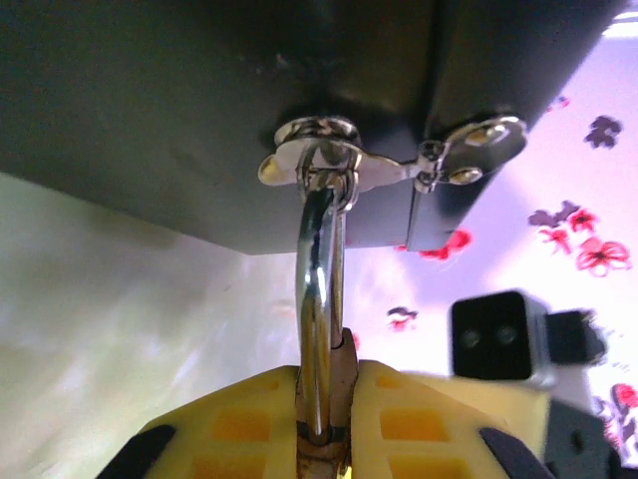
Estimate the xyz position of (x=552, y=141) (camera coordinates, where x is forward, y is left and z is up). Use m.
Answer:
(0.615, -0.370, 0.155)

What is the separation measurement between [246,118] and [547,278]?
2.033 feet

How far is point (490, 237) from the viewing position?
0.596 metres

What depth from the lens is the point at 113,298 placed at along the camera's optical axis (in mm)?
124

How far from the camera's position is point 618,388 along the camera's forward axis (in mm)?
519

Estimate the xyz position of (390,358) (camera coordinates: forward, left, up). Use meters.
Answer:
(0.576, -0.105, -0.176)

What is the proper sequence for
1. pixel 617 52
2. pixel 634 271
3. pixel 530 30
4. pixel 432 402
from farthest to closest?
pixel 617 52 → pixel 634 271 → pixel 432 402 → pixel 530 30

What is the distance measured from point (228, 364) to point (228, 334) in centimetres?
1.7

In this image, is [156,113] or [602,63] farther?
[602,63]

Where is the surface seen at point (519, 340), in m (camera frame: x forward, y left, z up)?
(0.170, -0.088, -0.044)

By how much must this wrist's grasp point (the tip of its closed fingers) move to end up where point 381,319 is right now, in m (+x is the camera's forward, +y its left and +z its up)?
(0.497, -0.093, -0.092)

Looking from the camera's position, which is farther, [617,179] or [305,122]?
[617,179]

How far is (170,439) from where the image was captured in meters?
0.060

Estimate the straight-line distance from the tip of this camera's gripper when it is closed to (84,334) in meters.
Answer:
0.071

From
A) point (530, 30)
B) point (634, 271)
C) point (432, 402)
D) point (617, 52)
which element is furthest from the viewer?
point (617, 52)

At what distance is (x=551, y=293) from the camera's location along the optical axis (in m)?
0.563

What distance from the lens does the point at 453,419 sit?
0.219 feet

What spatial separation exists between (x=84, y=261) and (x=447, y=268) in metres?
0.552

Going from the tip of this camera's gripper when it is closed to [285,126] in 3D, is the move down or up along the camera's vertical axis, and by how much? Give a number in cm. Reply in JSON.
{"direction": "up", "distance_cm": 4.7}

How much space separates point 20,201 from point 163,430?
0.221 ft

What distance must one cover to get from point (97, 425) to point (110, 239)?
5.8 centimetres

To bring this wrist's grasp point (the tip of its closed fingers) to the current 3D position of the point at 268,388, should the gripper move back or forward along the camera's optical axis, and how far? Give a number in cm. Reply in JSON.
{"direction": "back", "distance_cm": 1.8}

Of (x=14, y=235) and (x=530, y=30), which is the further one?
(x=14, y=235)

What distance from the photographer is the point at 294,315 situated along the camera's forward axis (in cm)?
34.2

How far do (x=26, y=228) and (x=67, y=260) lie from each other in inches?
0.60

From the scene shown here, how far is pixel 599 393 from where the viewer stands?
522 millimetres

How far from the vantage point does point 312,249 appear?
6.0 centimetres
